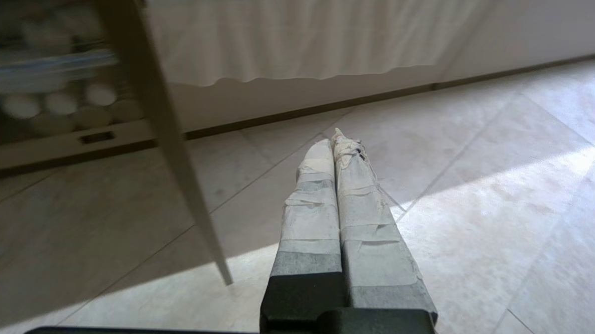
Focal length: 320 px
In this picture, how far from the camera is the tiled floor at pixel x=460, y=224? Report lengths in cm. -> The tiled floor at pixel x=460, y=224 lies at roughly 89.1 centimeters from the camera.
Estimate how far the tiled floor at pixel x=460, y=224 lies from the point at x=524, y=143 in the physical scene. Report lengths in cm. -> Between the point at x=524, y=143 and the tiled floor at pixel x=460, y=224, the distance is 44.3 centimeters.
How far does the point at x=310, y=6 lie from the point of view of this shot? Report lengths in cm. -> From the viewpoint of this photo, the point at x=310, y=6 is 64.2 centimeters away.
